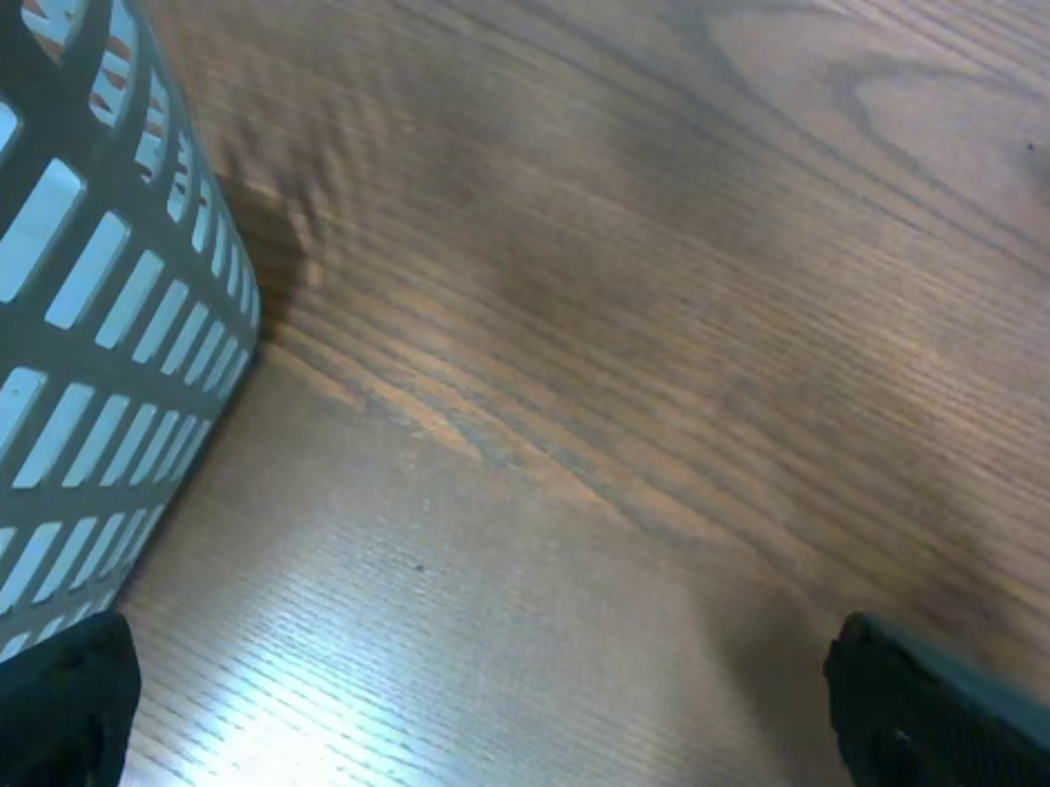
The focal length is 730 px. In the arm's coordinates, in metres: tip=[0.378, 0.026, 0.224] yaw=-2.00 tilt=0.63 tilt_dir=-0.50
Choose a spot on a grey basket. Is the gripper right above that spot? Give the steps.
Grey basket: pixel (7, 290)
Where the gripper would land: (443, 567)
Error right in the image ≈ -0.080 m
Error up in the image ≈ 0.056 m
Image right, in the arm's axes = (cos(yaw), sin(yaw)) = (cos(-2.00), sin(-2.00)) = (-0.416, -0.909)
Image up, in the arm's axes = (-sin(yaw), cos(yaw)) = (0.909, -0.416)
Move = error right * image right + error up * image up = -0.080 * (-0.416, -0.909) + 0.056 * (0.909, -0.416) = (0.084, 0.049) m
Target = tip + move = (0.378, 0.026) + (0.084, 0.049) = (0.462, 0.075) m
Distance to move = sqrt(0.084^2 + 0.049^2) = 0.097 m
Lined up (within 0.02 m)? 0.097 >= 0.02, so no
